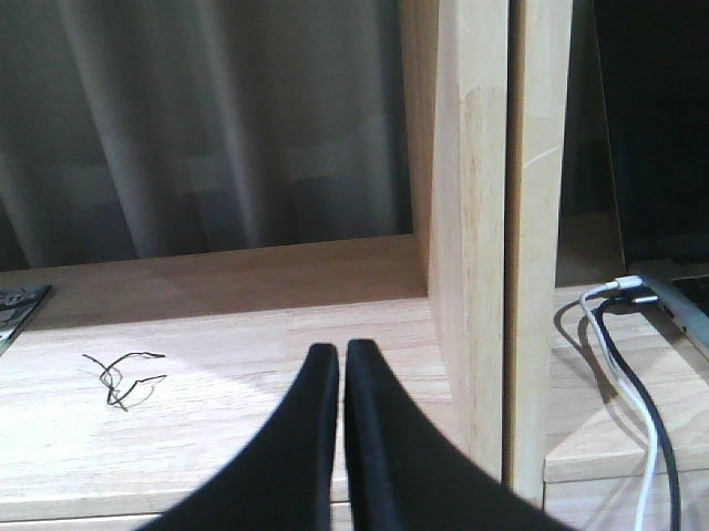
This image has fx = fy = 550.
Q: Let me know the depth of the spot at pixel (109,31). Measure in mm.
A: 551 mm
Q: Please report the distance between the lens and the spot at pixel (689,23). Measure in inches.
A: 16.9 in
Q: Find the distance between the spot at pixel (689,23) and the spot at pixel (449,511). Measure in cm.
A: 49.3 cm
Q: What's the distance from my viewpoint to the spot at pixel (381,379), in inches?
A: 3.8 in
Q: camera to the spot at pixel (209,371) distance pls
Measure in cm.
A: 39.8 cm
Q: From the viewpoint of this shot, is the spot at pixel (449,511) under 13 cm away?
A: yes
